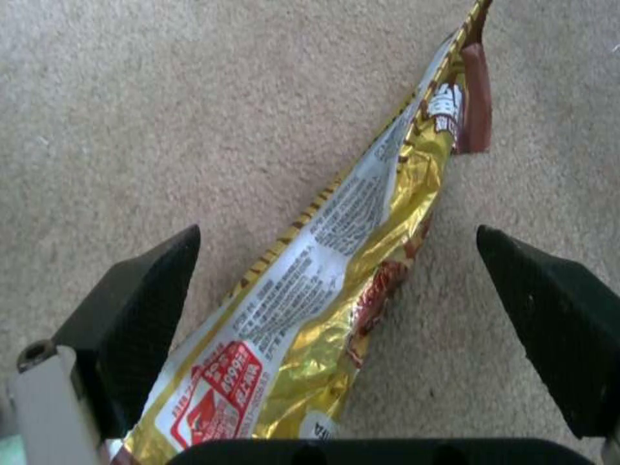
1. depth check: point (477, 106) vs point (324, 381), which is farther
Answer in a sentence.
The more distant is point (477, 106).
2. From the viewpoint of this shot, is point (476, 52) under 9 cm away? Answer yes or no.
no
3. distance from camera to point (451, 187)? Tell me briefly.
16 cm.
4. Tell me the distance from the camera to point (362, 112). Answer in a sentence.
The depth is 17 cm.
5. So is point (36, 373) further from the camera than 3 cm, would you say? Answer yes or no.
yes
